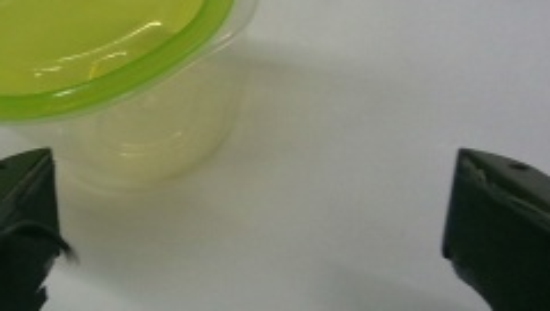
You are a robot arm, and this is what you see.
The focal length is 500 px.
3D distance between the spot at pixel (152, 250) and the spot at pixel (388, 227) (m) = 0.072
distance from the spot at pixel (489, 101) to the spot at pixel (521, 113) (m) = 0.009
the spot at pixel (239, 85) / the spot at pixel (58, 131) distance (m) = 0.073
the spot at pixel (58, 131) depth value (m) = 0.185
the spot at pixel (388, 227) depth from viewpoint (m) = 0.147
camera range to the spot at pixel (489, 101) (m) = 0.163
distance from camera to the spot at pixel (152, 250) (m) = 0.155
